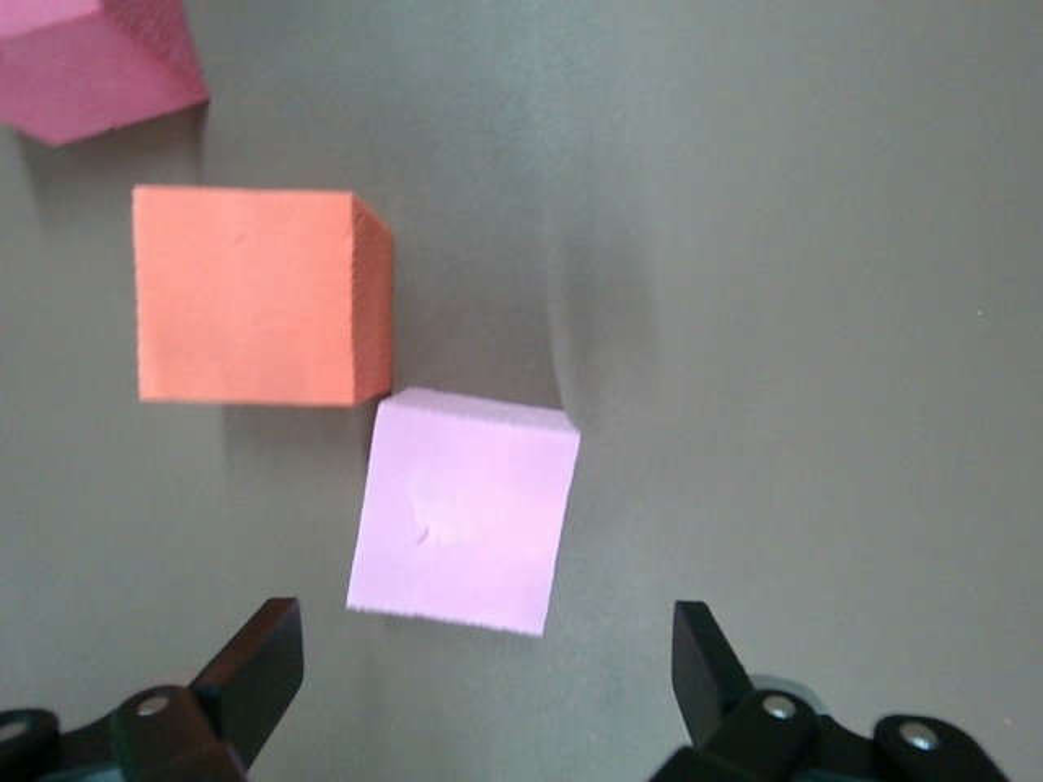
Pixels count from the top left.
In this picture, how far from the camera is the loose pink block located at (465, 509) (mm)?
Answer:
185 mm
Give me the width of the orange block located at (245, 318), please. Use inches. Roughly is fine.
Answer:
3 in
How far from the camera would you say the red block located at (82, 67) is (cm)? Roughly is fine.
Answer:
19 cm
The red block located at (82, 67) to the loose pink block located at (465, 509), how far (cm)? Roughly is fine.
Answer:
18 cm
